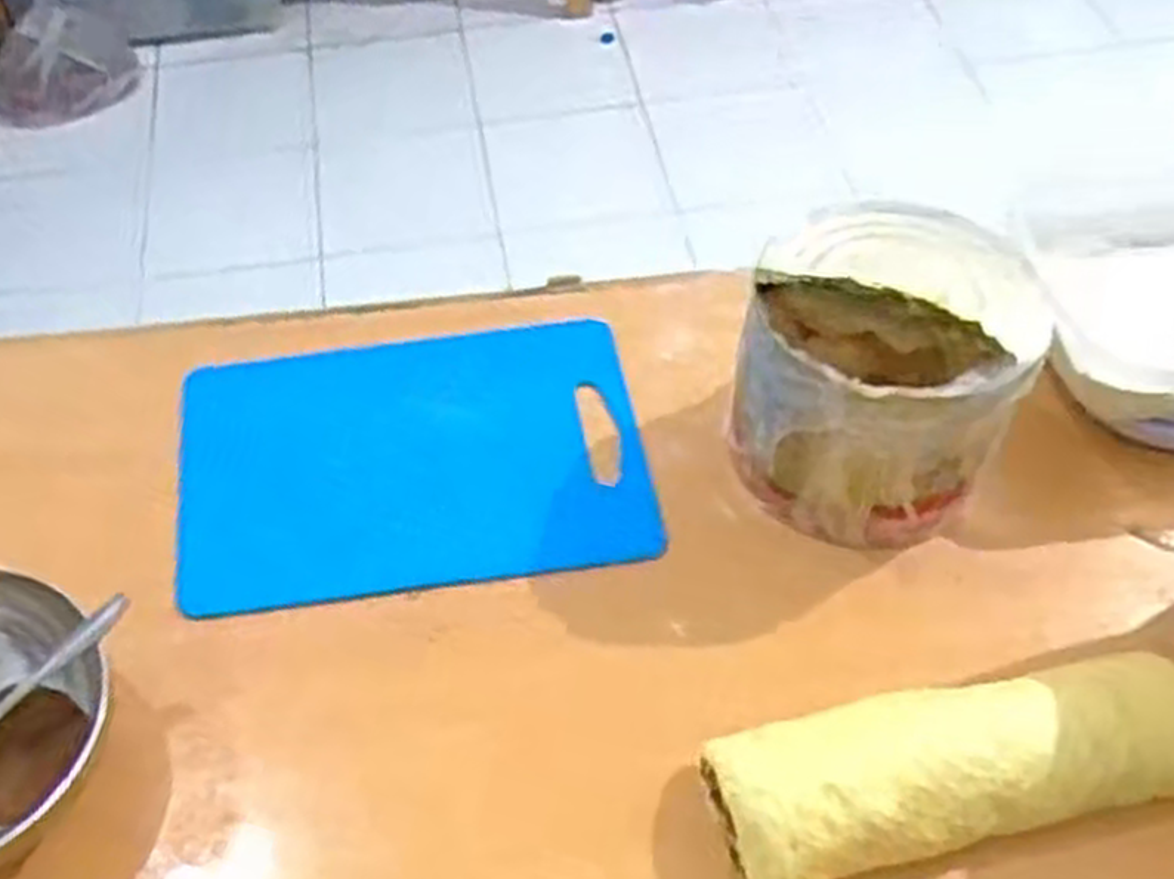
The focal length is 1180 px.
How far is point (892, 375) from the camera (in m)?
0.61
